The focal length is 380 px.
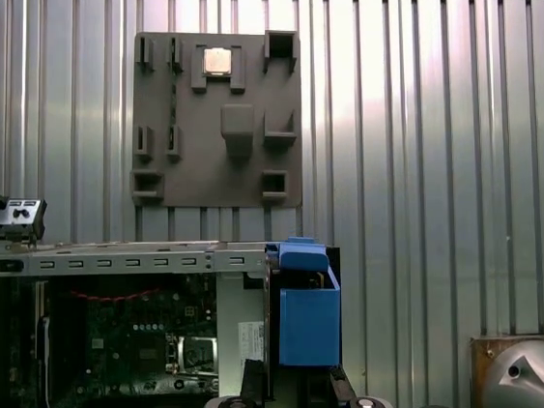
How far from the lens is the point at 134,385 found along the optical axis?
1.441ft

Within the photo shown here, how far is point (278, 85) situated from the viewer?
0.483 m

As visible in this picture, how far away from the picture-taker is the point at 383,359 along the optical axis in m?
0.477

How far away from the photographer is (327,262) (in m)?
0.137

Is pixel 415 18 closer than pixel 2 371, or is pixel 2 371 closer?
pixel 2 371

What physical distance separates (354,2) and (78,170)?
414 millimetres

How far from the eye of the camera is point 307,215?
481mm

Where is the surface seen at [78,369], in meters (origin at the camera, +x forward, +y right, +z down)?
(0.424, -0.219, 0.187)

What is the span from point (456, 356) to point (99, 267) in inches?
17.38

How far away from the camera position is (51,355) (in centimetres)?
37.1

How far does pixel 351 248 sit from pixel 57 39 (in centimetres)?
45.1

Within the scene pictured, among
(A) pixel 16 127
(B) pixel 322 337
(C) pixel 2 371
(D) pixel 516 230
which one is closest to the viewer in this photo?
(B) pixel 322 337

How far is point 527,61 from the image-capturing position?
513 mm

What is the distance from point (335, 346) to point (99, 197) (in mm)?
412

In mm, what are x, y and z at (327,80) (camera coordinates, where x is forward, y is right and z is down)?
(494, 71, -158)

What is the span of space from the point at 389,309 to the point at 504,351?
15.2 centimetres

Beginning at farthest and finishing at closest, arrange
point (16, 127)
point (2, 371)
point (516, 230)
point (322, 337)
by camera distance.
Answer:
point (516, 230) → point (16, 127) → point (2, 371) → point (322, 337)

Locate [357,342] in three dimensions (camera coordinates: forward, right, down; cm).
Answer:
(47.5, 10.8, 17.4)

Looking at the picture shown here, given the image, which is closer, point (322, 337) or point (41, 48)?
point (322, 337)

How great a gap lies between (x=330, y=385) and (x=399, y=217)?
389 millimetres

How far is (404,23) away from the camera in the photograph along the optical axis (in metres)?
0.506

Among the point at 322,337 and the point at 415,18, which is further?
the point at 415,18

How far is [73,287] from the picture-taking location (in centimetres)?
30.9
